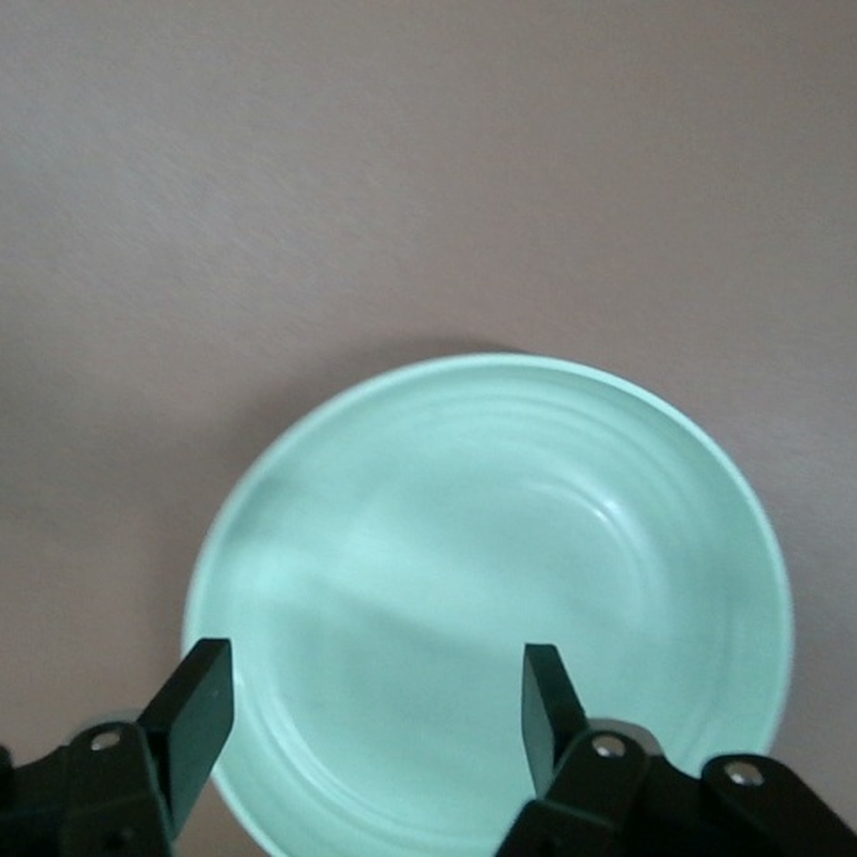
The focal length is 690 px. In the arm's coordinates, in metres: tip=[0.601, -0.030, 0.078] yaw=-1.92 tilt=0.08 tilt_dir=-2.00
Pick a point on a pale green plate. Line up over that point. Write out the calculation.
Pale green plate: pixel (559, 520)
Going straight down, the gripper lands at: (373, 591)
Gap right in the picture ≈ 0.067 m
Gap up in the picture ≈ 0.024 m
Picture right, in the arm's axes = (cos(yaw), sin(yaw)) = (cos(-1.92), sin(-1.92)) = (-0.342, -0.940)
Picture up, in the arm's axes = (-sin(yaw), cos(yaw)) = (0.940, -0.342)
Move = gap right × picture right + gap up × picture up = 0.067 × (-0.342, -0.940) + 0.024 × (0.940, -0.342) = (0.000, -0.071) m
Goal = tip + move = (0.601, -0.030) + (0.000, -0.071) = (0.601, -0.101) m
Length of the move = √(0.000² + (-0.071)²) = 0.071 m
Already lined up (within 0.02 m)? 0.071 ≥ 0.02, so no
